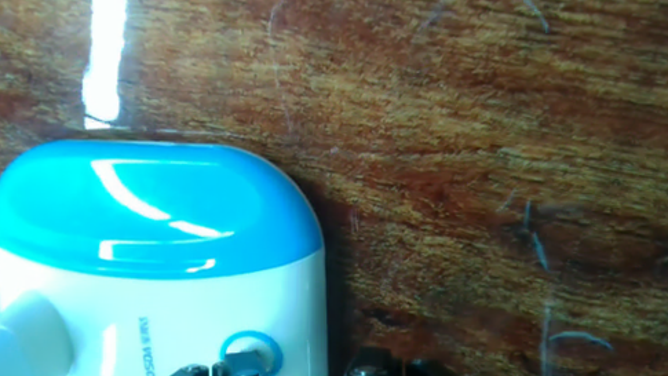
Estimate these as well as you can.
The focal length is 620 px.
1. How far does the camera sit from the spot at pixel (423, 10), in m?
about 0.235m
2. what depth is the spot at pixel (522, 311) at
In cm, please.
about 26.5cm
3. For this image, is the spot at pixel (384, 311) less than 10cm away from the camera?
no
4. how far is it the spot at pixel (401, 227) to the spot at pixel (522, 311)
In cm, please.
about 6.2cm
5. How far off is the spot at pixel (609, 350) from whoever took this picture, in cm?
about 26.3cm
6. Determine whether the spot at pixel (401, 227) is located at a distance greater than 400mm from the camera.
no
